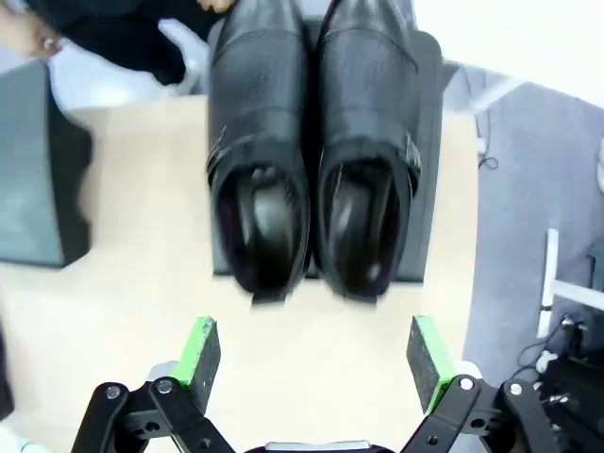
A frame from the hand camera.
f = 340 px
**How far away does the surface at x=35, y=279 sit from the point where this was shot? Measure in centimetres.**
Roughly 39.4 centimetres from the viewpoint.

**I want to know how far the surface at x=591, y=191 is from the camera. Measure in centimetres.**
Close to 123.2 centimetres.

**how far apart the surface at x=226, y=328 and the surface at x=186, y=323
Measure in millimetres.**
roughly 52 millimetres

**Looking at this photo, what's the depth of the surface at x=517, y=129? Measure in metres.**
Somewhere near 1.227 metres.

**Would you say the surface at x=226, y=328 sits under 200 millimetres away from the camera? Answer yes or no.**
No

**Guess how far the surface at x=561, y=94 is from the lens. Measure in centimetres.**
Approximately 121.4 centimetres.

